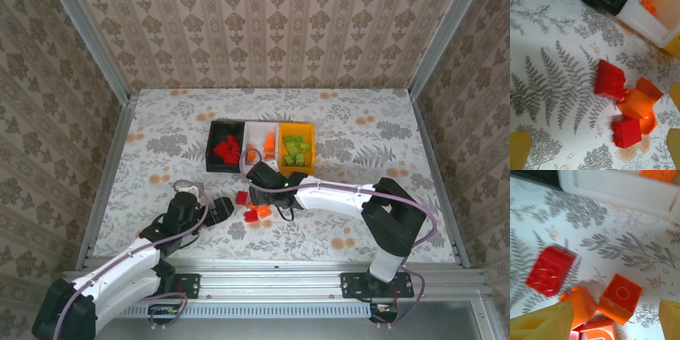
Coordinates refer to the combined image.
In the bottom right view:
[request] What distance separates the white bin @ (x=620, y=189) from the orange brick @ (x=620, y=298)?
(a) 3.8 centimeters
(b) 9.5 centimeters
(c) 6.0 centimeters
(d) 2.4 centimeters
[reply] (b) 9.5 centimeters
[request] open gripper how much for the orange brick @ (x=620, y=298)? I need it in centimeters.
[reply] 3.0 centimeters.
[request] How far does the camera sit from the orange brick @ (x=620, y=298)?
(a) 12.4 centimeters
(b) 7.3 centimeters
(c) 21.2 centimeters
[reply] (a) 12.4 centimeters
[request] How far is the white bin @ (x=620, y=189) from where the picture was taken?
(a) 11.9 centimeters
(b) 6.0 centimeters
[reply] (a) 11.9 centimeters
